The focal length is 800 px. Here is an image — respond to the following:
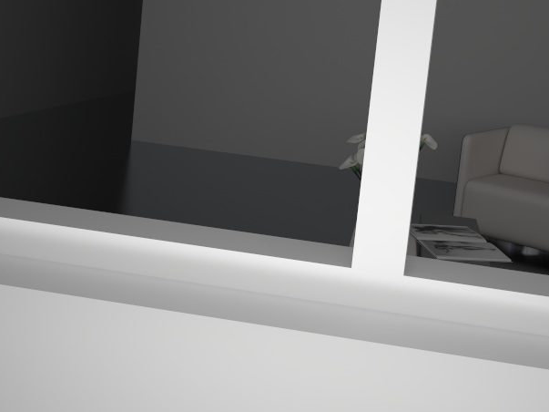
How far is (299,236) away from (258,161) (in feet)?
7.25

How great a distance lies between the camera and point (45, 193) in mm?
5235

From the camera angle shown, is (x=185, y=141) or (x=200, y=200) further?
(x=185, y=141)

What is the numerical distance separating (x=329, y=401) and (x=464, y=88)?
5.39m

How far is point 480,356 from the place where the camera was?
111cm

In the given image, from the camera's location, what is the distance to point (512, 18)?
642 cm

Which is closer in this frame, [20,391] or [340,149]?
[20,391]

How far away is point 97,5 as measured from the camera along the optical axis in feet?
31.0

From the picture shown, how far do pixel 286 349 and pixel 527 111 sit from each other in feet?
17.9

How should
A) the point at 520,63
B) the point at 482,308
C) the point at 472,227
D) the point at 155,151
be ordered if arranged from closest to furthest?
the point at 482,308
the point at 472,227
the point at 520,63
the point at 155,151

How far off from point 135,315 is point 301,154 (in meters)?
5.43

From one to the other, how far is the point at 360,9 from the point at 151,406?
5.45 m

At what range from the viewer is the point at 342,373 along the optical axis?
1623 mm

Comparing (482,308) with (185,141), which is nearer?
(482,308)

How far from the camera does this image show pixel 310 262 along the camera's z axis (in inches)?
49.4

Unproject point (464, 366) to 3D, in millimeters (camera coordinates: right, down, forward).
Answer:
(367, 307, 1569)

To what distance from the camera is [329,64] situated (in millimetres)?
6830

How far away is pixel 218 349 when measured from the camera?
1.67 m

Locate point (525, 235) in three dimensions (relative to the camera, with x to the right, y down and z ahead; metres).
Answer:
(1.50, 0.18, 4.75)

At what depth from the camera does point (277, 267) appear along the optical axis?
1.27 meters

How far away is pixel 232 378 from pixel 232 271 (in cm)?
46

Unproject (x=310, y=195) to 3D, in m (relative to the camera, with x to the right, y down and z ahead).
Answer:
(0.26, -0.08, 5.85)

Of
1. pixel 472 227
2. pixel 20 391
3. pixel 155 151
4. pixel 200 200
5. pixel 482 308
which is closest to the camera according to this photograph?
pixel 482 308
